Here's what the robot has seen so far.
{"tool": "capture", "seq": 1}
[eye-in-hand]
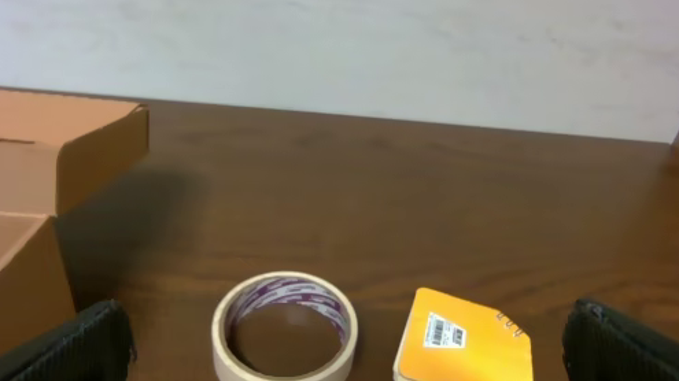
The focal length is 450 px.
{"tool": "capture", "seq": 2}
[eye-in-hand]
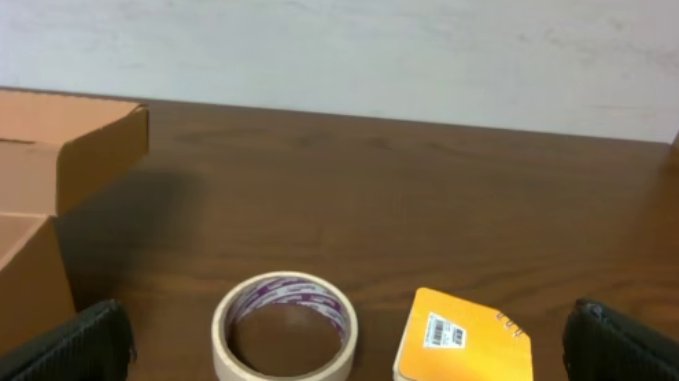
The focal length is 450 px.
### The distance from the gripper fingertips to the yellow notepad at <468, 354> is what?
Roughly 21.4 cm

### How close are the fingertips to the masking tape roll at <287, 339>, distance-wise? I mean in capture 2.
Roughly 21.6 cm

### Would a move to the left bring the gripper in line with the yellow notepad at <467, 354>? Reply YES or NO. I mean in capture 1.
NO

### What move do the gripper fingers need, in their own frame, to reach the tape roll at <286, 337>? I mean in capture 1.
Left: 4.0 cm, down: 15.1 cm and forward: 15.1 cm

